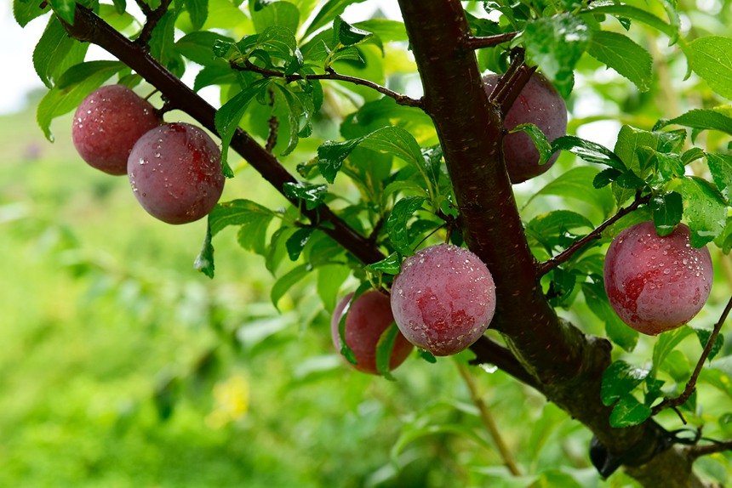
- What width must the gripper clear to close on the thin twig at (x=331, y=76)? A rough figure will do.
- 5 millimetres
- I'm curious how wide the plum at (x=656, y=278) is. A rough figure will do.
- 52 millimetres
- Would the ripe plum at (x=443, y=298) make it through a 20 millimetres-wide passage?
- no
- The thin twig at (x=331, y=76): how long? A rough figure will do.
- 90 millimetres
